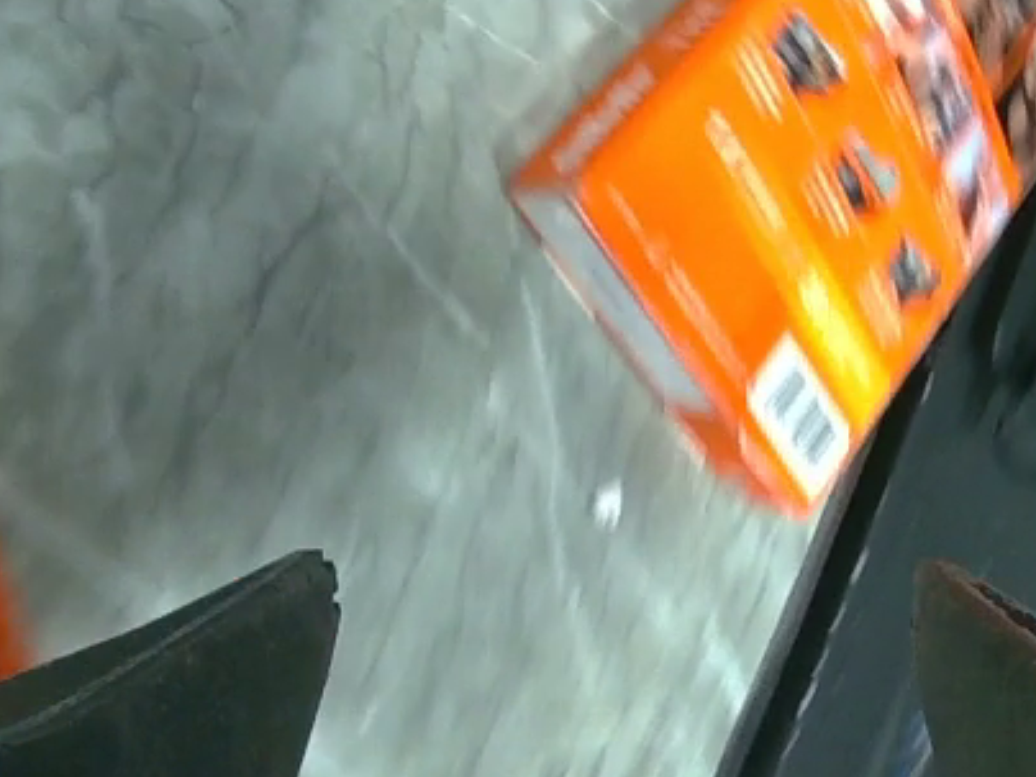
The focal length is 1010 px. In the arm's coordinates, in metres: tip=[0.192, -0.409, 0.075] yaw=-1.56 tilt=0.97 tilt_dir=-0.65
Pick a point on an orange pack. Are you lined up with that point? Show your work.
Orange pack: pixel (775, 198)
Where the gripper would land if lowered straight down: (413, 506)
Offset right in the picture ≈ 0.072 m
Offset up in the picture ≈ 0.061 m
Picture right, in the arm's axes = (cos(yaw), sin(yaw)) = (cos(-1.56), sin(-1.56)) = (0.011, -1.000)
Picture up, in the arm's axes = (-sin(yaw), cos(yaw)) = (1.000, 0.011)
Move = offset right × picture right + offset up × picture up = 0.072 × (0.011, -1.000) + 0.061 × (1.000, 0.011) = (0.062, -0.071) m
New position = tip + move = (0.192, -0.409) + (0.062, -0.071) = (0.254, -0.480) m
Length of the move = √(0.062² + (-0.071)²) = 0.094 m
Lined up (within 0.02 m)? 0.094 ≥ 0.02, so no
